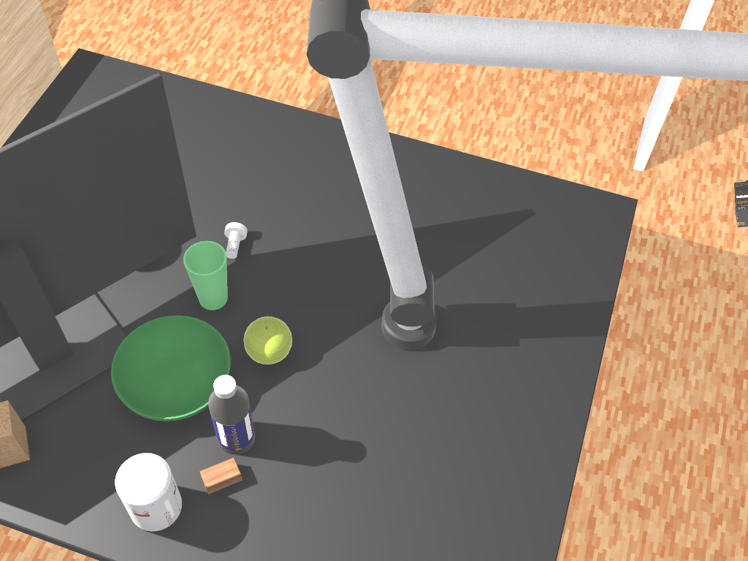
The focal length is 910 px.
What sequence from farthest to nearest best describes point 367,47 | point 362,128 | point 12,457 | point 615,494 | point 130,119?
point 615,494 > point 12,457 > point 130,119 > point 362,128 > point 367,47

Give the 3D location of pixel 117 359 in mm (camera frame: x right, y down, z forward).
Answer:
(-391, 120, 1387)

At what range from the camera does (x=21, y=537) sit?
219.1 centimetres

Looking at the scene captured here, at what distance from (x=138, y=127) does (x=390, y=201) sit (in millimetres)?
356

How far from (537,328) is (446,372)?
0.573 feet

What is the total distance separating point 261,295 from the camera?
151.3cm

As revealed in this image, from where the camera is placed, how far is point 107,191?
126.7cm

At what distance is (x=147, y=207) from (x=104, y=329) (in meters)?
0.237

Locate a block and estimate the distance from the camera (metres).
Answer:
(220,475), 1.305 metres

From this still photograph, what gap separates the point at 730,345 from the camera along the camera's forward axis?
2560 mm

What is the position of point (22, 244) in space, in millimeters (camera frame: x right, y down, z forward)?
(-477, -49, 1231)

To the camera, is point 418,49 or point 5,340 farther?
point 5,340

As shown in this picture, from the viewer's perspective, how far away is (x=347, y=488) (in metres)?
1.328

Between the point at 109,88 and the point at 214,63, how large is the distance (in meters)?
1.413

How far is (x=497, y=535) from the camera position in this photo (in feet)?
4.251

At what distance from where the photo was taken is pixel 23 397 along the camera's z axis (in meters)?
1.384

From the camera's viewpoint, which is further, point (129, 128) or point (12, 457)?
point (12, 457)

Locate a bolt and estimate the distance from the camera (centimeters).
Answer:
[234,237], 154.3 centimeters

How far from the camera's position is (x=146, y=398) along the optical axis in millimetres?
1392
